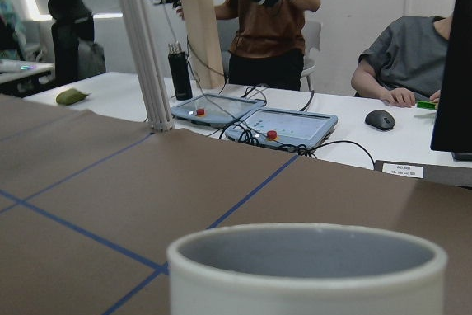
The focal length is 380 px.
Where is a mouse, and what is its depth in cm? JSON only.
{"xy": [379, 119], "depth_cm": 116.4}
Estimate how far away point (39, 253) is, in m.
0.599
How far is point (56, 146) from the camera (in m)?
0.978
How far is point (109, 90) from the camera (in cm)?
180.5
